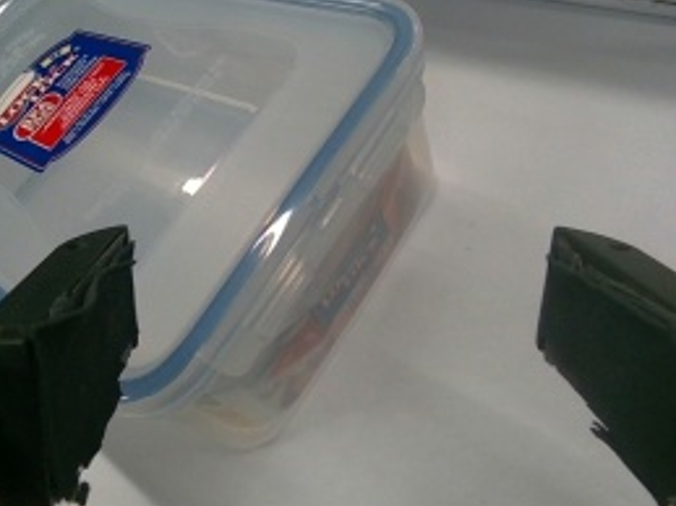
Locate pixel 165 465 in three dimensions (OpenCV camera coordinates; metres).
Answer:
(-0.054, 0.067, 0.176)

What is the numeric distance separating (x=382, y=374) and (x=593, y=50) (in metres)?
0.137

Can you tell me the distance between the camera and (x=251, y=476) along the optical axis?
0.168 metres

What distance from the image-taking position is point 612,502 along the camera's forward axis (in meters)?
0.143

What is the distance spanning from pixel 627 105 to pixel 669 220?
0.044 meters

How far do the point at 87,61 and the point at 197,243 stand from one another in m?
0.087

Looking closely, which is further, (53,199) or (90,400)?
(53,199)

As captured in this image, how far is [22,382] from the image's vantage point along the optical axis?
0.060 m

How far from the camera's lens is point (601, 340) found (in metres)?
0.083

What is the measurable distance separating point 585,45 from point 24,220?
195 mm

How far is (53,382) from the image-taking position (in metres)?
0.064

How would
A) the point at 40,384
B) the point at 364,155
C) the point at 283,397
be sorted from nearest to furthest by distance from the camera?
the point at 40,384 → the point at 364,155 → the point at 283,397

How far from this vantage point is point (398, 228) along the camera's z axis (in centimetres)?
18.0

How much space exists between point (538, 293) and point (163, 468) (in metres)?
0.126

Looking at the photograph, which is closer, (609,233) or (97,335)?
(97,335)

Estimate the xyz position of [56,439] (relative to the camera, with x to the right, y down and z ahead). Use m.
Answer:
(-0.033, 0.022, 0.064)

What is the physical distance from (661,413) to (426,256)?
114 millimetres

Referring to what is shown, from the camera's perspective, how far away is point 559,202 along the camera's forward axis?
18.2cm

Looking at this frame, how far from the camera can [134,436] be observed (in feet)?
0.602

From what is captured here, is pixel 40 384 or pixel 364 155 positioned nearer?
pixel 40 384

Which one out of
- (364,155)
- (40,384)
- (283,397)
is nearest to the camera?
(40,384)

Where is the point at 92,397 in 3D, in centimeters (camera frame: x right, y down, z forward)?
(-3.2, 1.9, 7.3)

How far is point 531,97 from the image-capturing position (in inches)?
8.03
